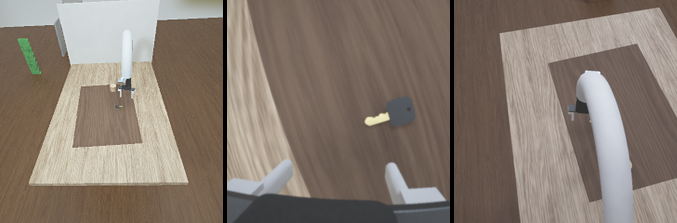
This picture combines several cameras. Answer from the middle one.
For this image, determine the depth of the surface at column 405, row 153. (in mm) Approx. 200 mm.
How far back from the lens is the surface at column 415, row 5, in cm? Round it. Approx. 19 cm.
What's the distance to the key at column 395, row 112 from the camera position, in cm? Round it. Approx. 19 cm.
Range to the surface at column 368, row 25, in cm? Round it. Approx. 19 cm.
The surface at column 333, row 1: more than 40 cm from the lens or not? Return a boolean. False
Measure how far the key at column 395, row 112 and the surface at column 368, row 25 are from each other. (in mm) Approx. 89 mm.
